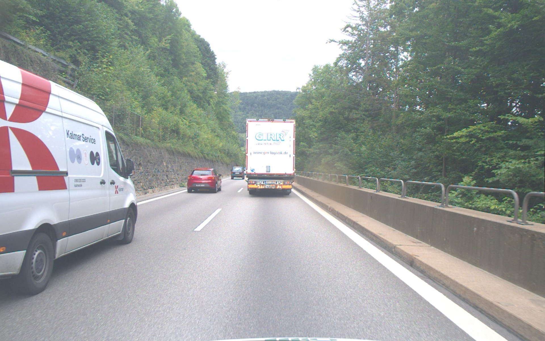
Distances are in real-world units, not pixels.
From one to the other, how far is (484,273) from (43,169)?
18.7 feet

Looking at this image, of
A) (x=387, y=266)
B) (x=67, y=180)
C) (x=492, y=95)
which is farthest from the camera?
(x=492, y=95)

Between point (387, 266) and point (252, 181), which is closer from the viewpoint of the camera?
point (387, 266)

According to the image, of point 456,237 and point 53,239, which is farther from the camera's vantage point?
point 456,237

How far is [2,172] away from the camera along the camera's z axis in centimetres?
461

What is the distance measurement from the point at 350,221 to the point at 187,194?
46.3 feet

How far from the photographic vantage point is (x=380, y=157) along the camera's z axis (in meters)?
34.9

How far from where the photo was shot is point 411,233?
9726 millimetres

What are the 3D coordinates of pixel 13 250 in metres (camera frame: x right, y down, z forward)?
(-2.74, 0.82, 4.76)

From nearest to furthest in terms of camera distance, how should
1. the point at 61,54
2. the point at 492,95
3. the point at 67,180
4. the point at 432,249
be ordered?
the point at 67,180 → the point at 432,249 → the point at 492,95 → the point at 61,54

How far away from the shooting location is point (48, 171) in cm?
561

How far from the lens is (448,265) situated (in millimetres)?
6547

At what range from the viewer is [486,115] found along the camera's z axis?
1971 cm

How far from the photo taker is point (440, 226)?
27.0 ft

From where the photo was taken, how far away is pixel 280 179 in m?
26.9

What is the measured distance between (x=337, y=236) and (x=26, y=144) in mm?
6901

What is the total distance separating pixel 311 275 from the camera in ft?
21.5

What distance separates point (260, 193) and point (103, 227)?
1924 cm

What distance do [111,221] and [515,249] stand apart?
622 cm

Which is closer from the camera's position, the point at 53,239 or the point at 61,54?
the point at 53,239

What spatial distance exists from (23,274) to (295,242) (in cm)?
539

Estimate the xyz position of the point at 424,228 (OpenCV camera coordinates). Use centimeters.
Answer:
(291, 113, 903)

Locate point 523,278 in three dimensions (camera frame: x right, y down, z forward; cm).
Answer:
(299, 127, 556)
